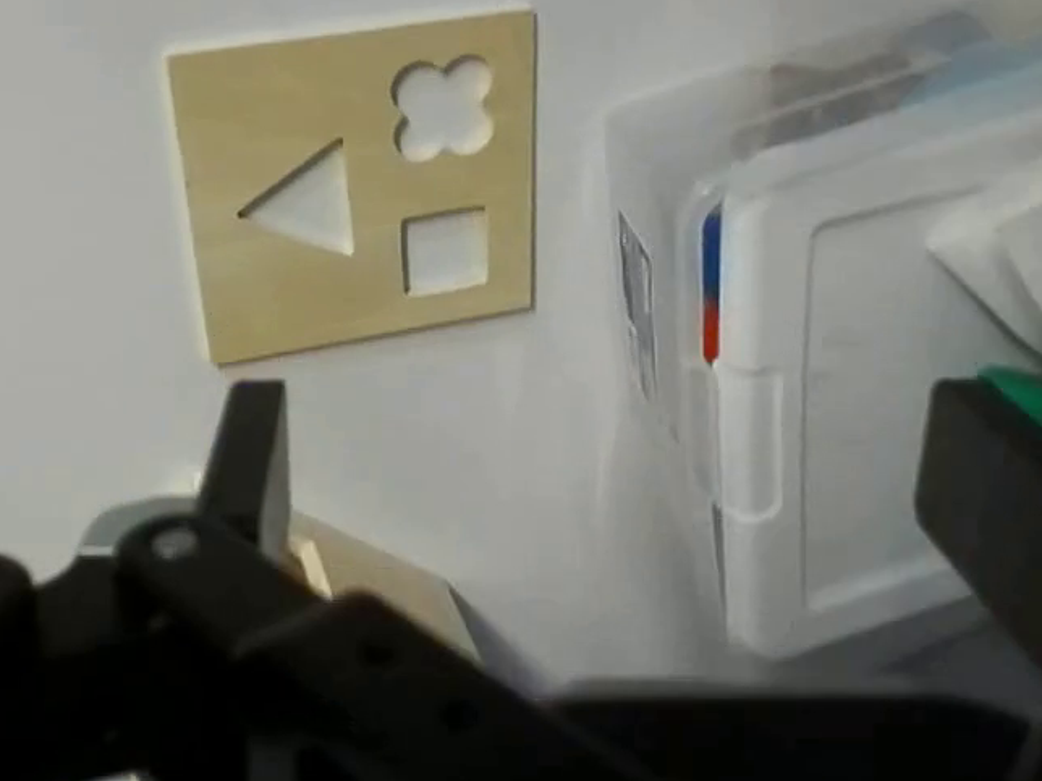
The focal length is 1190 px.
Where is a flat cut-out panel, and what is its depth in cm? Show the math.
Position in the image: (372, 193)
Edge pixels: (185, 210), (534, 166)
Span in the image = √((534 - 185)² + (210 - 166)²) = 352 px
Physical span ≈ 13.3 cm
Distance from the camera = focal length · physical span / span in the image = 1190 · 13.3 / 352 = 45.0 cm
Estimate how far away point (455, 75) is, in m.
0.428
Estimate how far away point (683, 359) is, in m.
0.415
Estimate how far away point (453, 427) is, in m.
0.507
